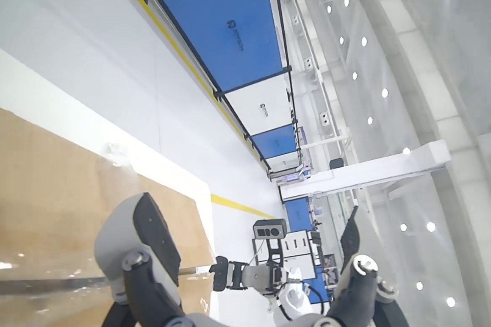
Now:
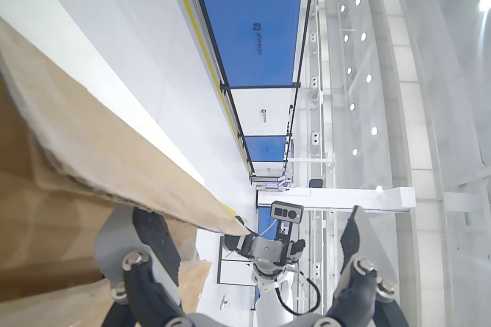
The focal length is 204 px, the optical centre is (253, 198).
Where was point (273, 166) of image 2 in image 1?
[288, 158]
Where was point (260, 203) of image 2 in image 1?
[285, 198]
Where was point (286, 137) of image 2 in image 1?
[293, 125]
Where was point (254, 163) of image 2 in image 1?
[268, 160]
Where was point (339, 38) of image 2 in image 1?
[322, 12]
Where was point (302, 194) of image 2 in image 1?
[325, 178]
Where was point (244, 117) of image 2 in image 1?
[245, 117]
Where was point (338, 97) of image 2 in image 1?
[337, 71]
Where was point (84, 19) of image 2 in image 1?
[65, 67]
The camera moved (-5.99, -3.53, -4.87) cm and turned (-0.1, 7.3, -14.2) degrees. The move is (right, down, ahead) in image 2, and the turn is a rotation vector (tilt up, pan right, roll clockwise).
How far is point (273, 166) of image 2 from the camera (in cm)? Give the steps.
Same point in image 1: (288, 158)
Lens distortion: small
With the camera's turn undone = (288, 158) rotated by (0.1, -7.3, 14.2) degrees = (271, 165)
Parallax in x = 271 - 273 = -2 px, too small to triangulate
Estimated depth ≈ 556.7 cm
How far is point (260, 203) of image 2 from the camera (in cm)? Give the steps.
Same point in image 1: (285, 198)
Lens distortion: small
With the camera's turn undone = (285, 198) rotated by (0.1, -7.3, 14.2) degrees = (258, 202)
Parallax in x = 258 - 260 = -2 px, too small to triangulate
Estimated depth ≈ 668.9 cm
